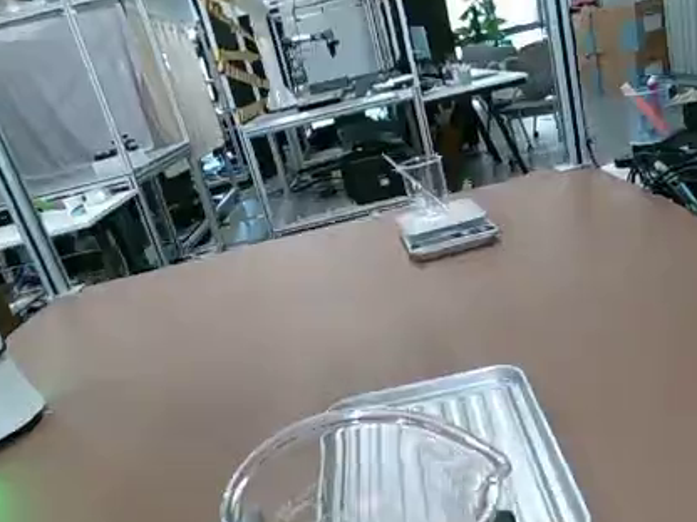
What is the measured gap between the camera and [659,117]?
1237 millimetres

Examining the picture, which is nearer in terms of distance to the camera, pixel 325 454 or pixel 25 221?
pixel 325 454

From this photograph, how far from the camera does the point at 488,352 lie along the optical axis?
2.274 ft

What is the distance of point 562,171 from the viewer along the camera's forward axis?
1372mm

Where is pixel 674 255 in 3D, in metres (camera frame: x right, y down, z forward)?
(0.426, -0.008, 0.812)

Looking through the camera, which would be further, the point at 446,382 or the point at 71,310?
the point at 71,310

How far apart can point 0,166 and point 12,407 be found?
72.6 cm

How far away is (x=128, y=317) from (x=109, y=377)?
0.28 m

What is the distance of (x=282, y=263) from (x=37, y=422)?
525 mm

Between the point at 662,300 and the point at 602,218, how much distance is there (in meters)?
0.35

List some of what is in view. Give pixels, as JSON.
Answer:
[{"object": "clear beaker", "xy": [367, 512]}]

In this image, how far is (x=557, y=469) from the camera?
1.536ft

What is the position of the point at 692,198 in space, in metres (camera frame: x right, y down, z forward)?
(0.530, -0.098, 0.959)

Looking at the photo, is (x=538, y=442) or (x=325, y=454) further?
(x=538, y=442)

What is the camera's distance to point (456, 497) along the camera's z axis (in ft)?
0.57

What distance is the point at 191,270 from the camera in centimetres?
138.0

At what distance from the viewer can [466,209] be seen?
1129 mm

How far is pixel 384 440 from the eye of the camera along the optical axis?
18.2cm
